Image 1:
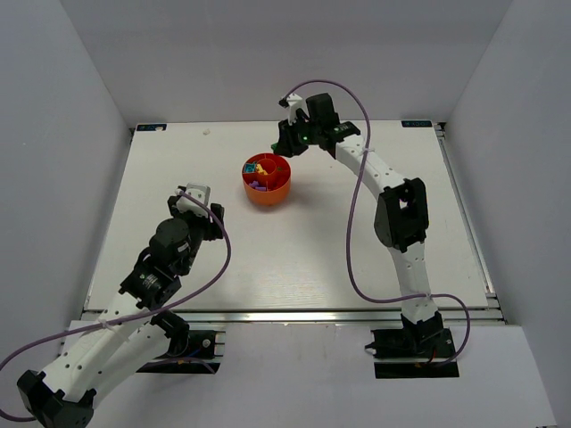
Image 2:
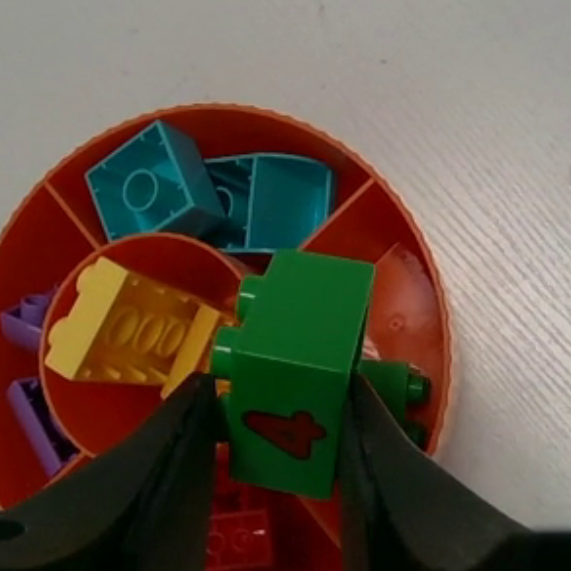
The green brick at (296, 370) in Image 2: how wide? approx. 24 mm
